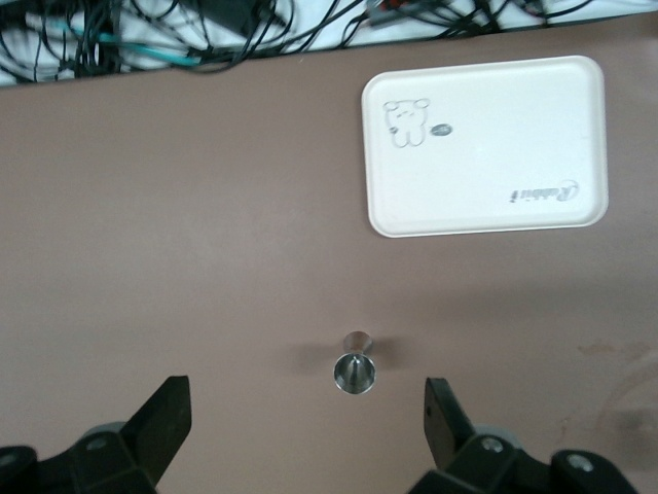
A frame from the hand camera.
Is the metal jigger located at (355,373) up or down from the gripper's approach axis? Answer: Down.
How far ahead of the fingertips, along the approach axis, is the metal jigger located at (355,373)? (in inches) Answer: 11.1 in.
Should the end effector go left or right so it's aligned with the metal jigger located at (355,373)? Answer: Right.
